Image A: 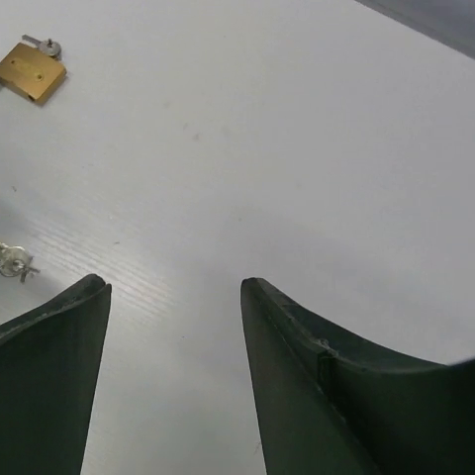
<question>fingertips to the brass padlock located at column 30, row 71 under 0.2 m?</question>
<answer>No</answer>
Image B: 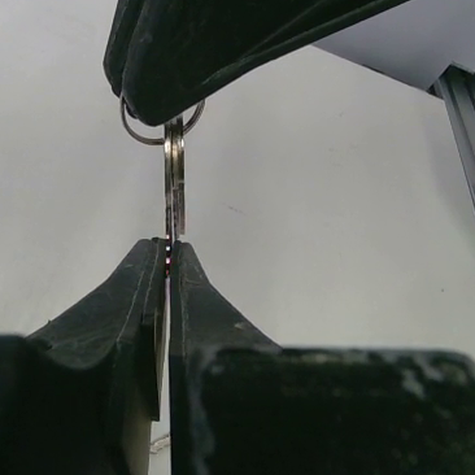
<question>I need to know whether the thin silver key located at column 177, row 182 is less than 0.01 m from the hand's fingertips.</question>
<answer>No</answer>
